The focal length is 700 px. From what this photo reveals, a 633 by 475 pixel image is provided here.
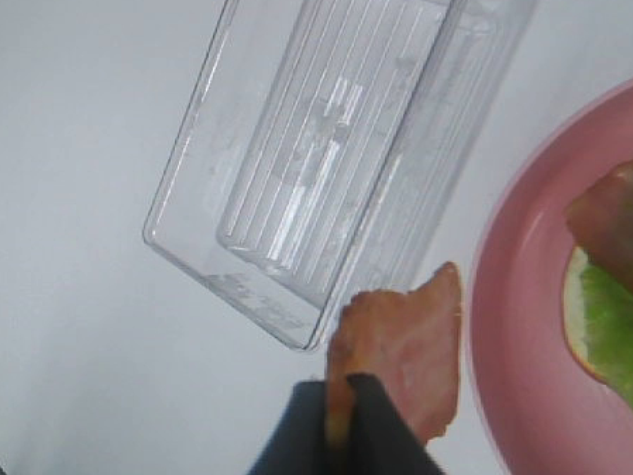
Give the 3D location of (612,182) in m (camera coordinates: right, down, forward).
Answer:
(0.111, -0.021, 0.266)

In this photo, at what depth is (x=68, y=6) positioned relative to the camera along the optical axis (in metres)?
0.530

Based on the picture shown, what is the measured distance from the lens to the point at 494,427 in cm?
28.7

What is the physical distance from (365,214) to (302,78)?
90 mm

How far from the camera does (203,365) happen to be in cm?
42.5

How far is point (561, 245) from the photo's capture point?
0.295 m

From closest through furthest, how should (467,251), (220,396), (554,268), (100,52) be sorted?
(554,268) < (467,251) < (220,396) < (100,52)

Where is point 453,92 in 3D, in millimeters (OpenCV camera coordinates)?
(66, -70, 342)

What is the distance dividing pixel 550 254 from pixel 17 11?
469 mm

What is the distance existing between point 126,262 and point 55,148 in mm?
119

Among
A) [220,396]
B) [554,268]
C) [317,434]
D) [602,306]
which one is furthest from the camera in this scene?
[220,396]

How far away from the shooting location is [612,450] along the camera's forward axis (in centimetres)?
29.2

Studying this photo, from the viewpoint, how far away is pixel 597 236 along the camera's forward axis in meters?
0.265

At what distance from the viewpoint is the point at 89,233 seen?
0.497 m

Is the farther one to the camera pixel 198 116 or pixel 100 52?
pixel 100 52

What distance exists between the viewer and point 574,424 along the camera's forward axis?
0.970ft

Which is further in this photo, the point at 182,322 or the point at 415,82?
the point at 182,322

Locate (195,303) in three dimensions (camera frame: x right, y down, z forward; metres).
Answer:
(-0.075, 0.041, 0.433)

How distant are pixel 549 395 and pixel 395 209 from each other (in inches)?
4.52

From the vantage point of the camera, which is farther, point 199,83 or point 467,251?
point 199,83

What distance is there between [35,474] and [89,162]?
0.749 feet

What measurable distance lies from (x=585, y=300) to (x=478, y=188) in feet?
0.270

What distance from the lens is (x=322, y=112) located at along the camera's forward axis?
0.385m
